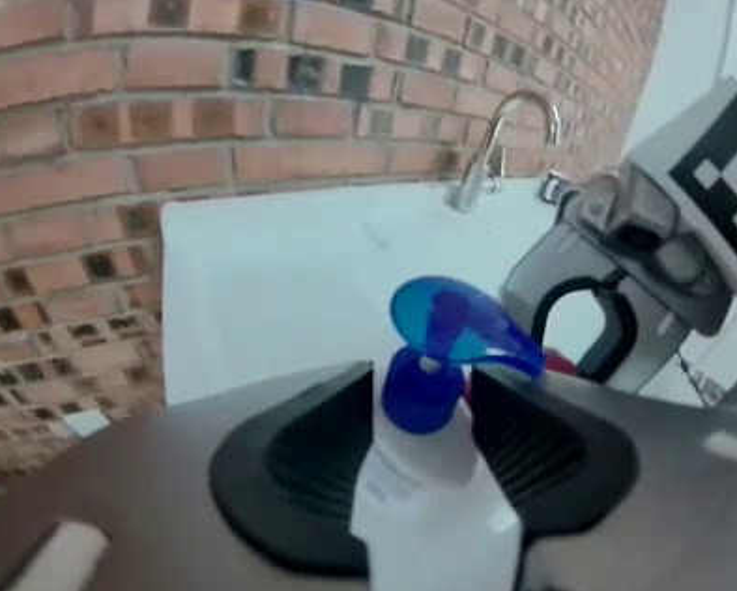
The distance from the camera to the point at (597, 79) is 56.1 cm.
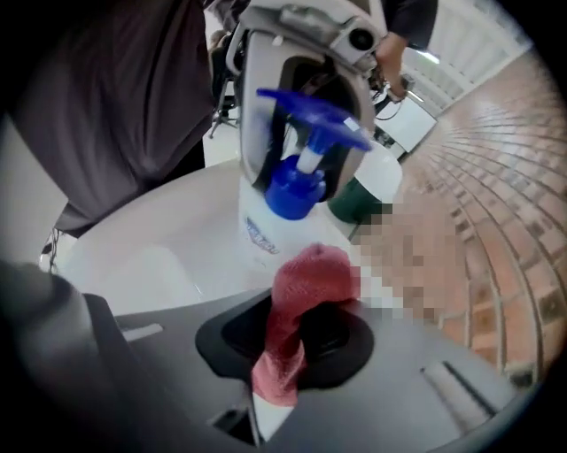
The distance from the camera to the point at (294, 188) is 6.4 cm.
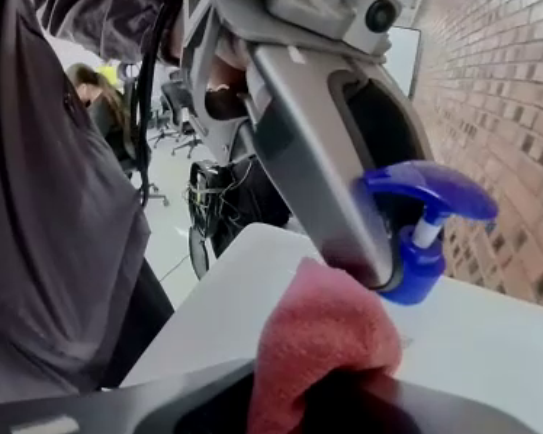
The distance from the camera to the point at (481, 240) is 49.4 cm.
